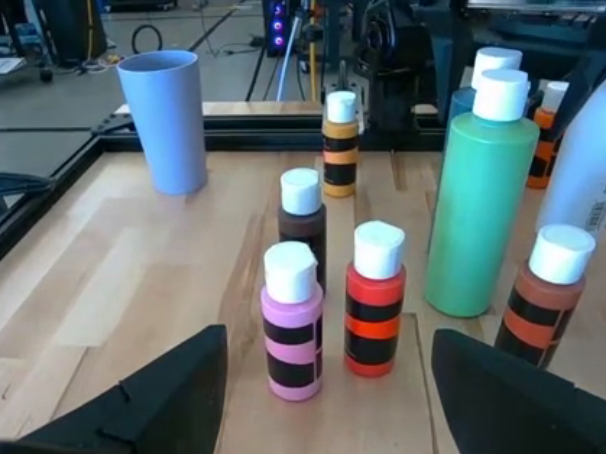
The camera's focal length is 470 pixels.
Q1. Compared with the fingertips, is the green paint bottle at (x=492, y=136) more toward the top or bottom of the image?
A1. top

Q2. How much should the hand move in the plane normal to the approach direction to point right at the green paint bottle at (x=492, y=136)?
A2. 10.2 centimetres to the right; 3.4 centimetres up

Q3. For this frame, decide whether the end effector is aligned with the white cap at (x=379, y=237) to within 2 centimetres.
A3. no

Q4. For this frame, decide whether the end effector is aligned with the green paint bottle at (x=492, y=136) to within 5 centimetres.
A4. no

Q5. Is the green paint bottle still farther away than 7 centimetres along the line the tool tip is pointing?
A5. yes

